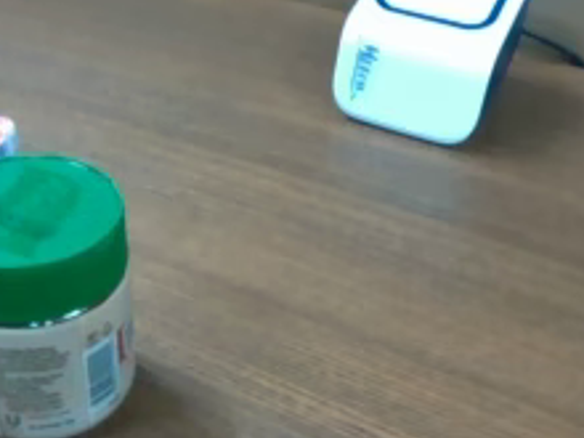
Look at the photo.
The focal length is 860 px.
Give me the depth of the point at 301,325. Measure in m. 0.367 m
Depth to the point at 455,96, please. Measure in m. 0.483 m
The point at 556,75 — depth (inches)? 23.3 in
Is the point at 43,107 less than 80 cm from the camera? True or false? true
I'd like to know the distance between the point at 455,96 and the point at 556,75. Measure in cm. 14.3 cm
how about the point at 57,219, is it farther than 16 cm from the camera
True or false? true
